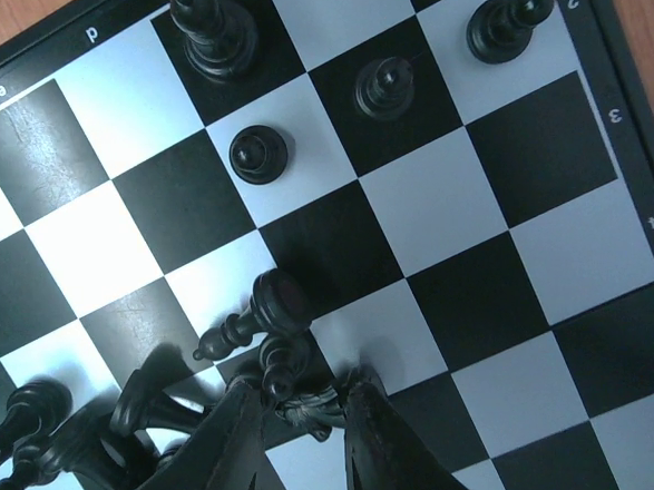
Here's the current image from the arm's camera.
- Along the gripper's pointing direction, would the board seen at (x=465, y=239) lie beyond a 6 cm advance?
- Nope.
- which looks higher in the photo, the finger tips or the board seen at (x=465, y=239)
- The board seen at (x=465, y=239).
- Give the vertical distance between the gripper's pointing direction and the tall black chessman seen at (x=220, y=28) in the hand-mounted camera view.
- 7.4 cm up.
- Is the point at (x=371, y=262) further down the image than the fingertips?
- Nope.
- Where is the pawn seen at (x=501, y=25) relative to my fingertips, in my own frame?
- 4.6 cm right, 7.5 cm up, 4.3 cm forward.
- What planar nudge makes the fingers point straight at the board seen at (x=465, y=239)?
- 4.5 cm right, 2.1 cm up.
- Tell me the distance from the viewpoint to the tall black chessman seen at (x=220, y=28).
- 9.6 cm.
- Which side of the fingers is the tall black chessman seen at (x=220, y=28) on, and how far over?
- 1.9 cm left.
